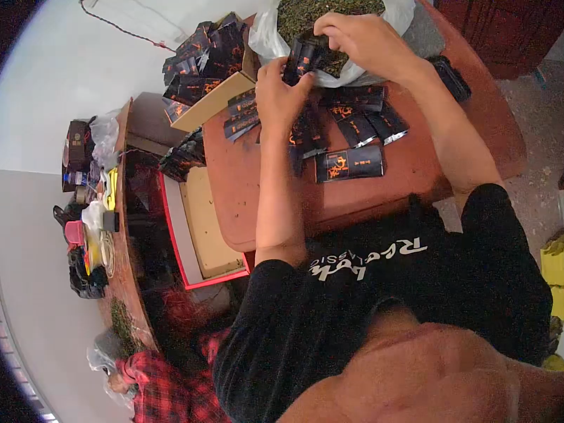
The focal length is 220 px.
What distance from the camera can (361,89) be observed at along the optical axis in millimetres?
356

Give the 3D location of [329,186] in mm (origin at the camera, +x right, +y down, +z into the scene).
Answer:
(92, -50, 414)

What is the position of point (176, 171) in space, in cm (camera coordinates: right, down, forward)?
(-46.5, -16.9, 85.8)

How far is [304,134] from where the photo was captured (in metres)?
0.417

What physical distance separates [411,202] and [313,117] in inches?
9.97

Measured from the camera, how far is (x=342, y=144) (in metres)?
0.385

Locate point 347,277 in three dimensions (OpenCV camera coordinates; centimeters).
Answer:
(10.1, 10.4, 31.8)

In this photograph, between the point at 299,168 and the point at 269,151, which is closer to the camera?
the point at 269,151

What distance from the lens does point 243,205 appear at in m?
0.518

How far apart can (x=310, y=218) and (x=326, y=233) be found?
0.046 metres

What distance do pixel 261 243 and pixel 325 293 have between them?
13.4 cm

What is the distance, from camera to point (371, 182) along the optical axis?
1.235 ft

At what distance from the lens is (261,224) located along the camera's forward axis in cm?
36.0

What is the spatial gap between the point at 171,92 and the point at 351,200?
0.497m

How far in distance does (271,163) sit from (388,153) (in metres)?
0.215

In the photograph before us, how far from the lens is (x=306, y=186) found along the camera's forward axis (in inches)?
17.12

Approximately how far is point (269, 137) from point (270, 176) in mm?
61

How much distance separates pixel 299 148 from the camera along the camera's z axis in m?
0.422

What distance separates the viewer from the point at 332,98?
0.386 metres
